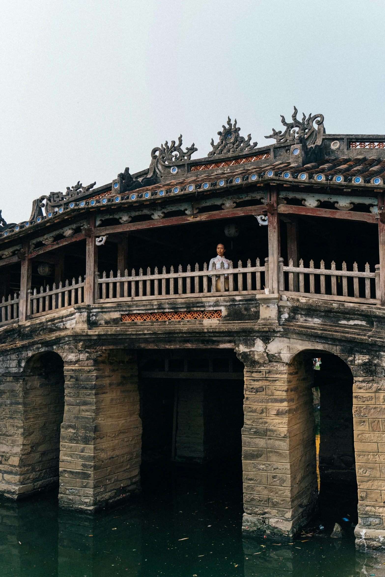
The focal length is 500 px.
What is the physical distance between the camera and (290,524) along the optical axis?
8.92 meters

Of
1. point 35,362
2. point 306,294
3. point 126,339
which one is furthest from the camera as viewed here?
point 35,362

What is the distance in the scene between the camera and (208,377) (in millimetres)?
12242

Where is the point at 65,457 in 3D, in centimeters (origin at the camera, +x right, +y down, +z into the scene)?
(-287, 383, 1130)

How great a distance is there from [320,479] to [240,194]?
8.28 metres

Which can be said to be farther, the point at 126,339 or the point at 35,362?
the point at 35,362

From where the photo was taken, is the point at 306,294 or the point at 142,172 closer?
the point at 306,294

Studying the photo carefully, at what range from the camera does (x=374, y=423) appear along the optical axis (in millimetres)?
8578

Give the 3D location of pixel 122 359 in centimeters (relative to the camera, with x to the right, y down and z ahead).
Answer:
(-169, 173, 1213)

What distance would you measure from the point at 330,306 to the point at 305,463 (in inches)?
138

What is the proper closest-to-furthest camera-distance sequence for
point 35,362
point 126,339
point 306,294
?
point 306,294
point 126,339
point 35,362

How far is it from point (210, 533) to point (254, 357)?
146 inches

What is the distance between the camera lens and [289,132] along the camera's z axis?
11852 mm

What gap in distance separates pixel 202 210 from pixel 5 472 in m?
8.25

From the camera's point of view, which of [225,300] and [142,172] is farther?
[142,172]

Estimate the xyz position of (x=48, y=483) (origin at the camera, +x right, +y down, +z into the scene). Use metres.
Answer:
(-3.78, 5.12, 13.08)

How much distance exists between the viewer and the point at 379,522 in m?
8.36

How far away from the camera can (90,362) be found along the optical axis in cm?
1132

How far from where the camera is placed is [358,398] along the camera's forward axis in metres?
8.70

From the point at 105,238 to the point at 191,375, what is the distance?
13.2 feet

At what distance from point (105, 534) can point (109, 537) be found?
18cm

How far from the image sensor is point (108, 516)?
10992 mm

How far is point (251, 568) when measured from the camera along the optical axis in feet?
27.4
